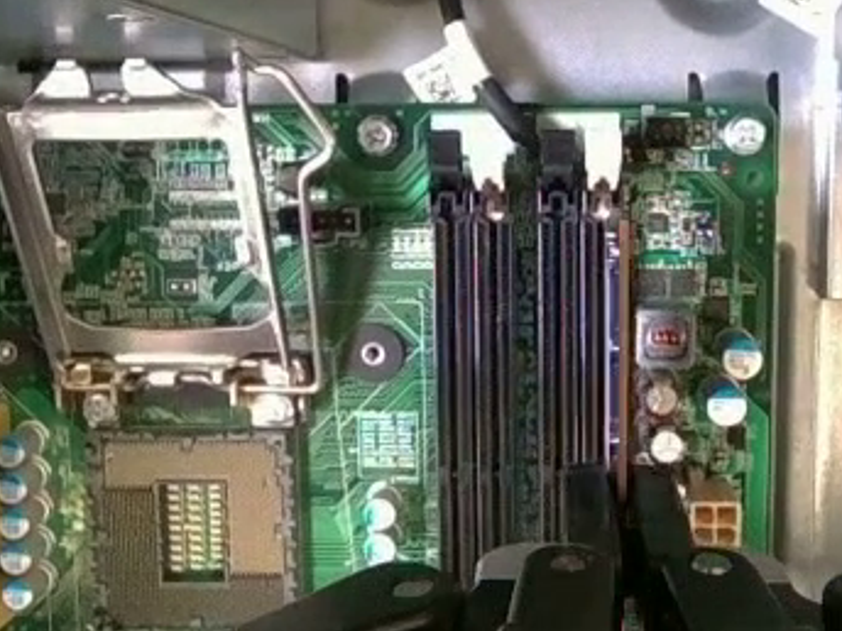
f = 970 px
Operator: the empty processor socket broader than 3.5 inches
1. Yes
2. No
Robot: 2
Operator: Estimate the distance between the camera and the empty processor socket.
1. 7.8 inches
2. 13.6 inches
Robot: 1
